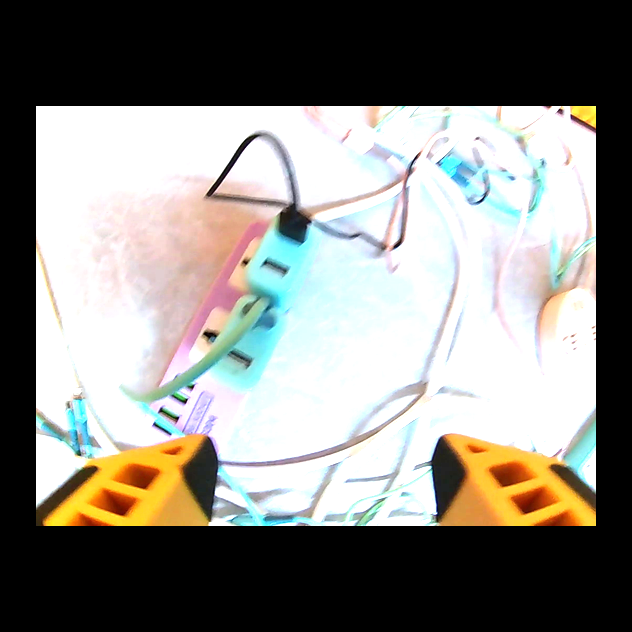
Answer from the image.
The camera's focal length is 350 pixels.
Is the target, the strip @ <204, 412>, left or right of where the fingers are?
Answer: Left
